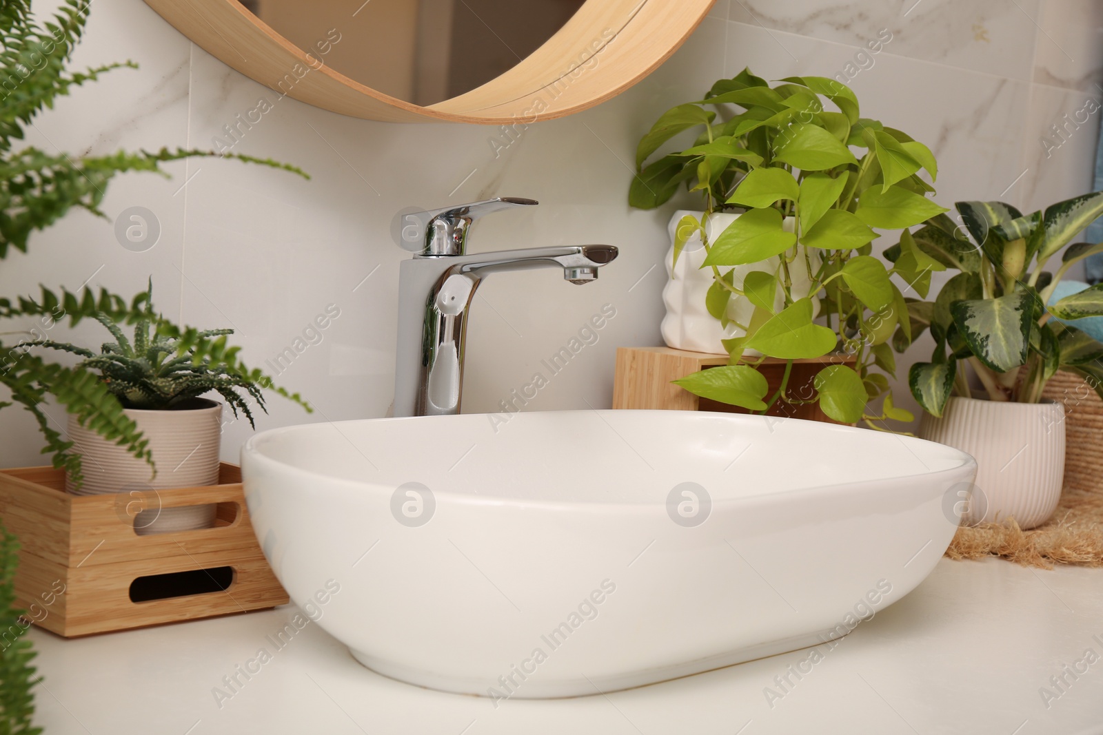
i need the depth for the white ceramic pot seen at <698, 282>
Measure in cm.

125.8

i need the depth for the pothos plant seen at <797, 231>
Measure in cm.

117.1

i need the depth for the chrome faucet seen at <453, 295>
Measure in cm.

109.0

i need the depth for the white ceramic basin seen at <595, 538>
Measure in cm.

80.6

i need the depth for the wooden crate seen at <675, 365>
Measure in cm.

122.5

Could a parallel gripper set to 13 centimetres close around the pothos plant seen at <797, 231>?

No

